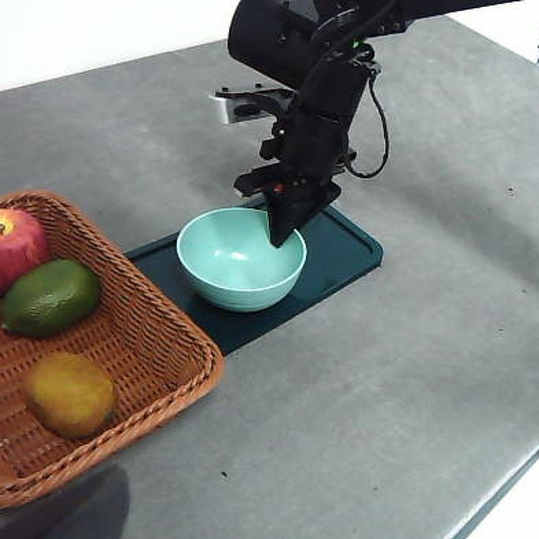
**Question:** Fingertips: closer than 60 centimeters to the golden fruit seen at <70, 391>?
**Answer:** yes

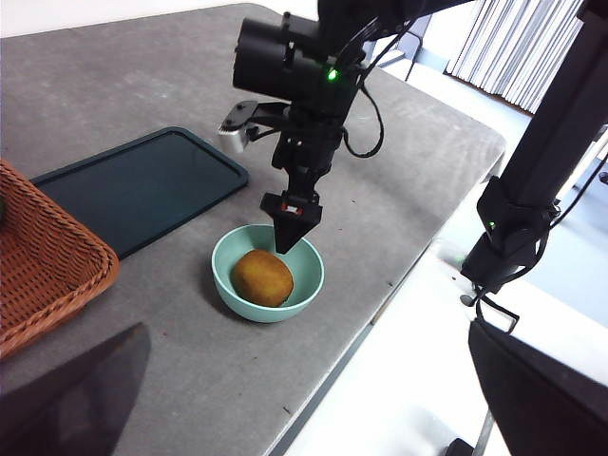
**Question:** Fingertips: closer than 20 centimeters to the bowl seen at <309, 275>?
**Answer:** no

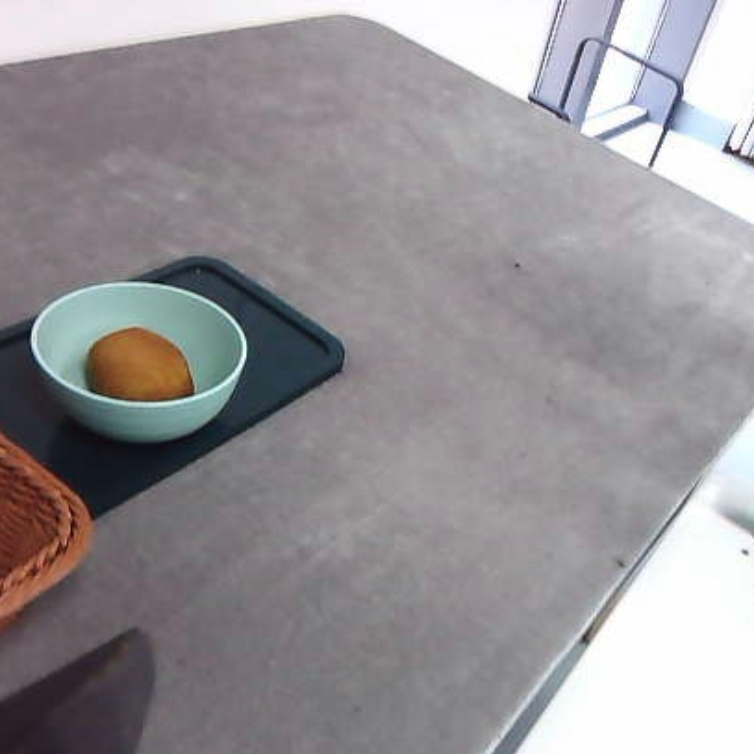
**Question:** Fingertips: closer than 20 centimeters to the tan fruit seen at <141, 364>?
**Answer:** no

